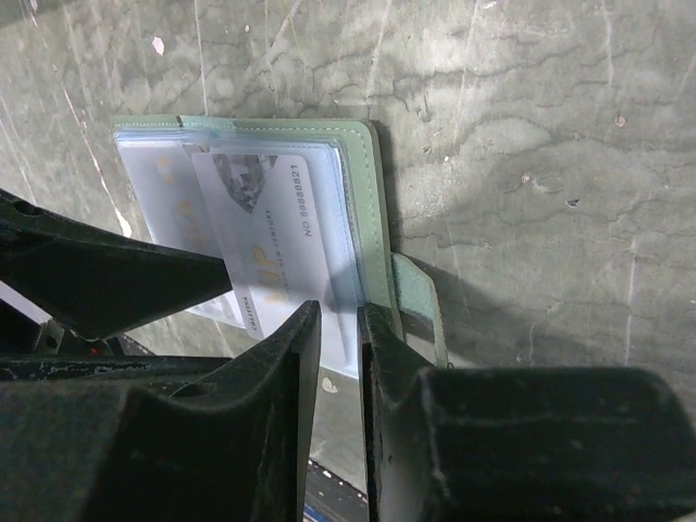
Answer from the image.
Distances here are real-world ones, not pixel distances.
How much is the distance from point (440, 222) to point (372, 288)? 0.035 m
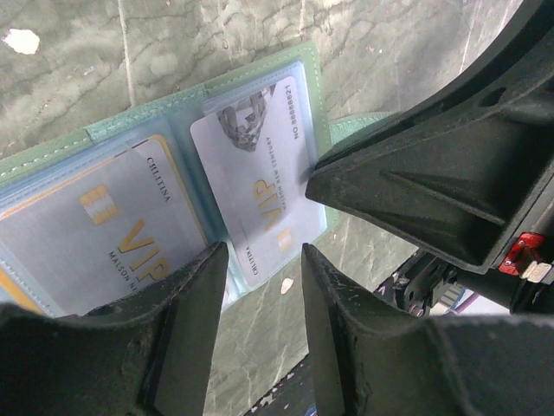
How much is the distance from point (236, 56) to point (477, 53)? 0.206 m
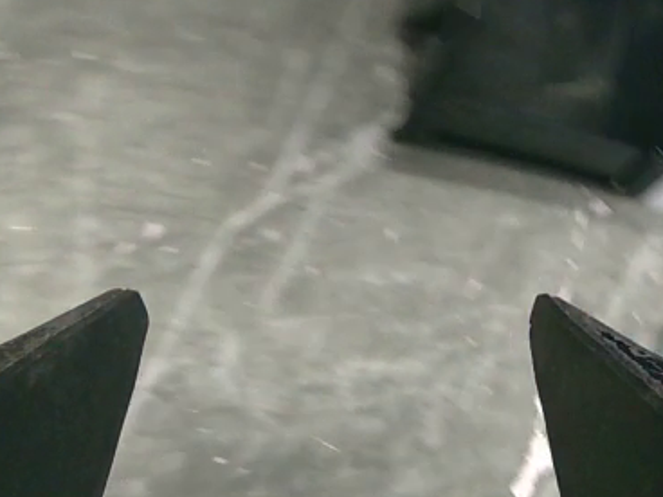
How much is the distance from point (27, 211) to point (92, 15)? 0.079 m
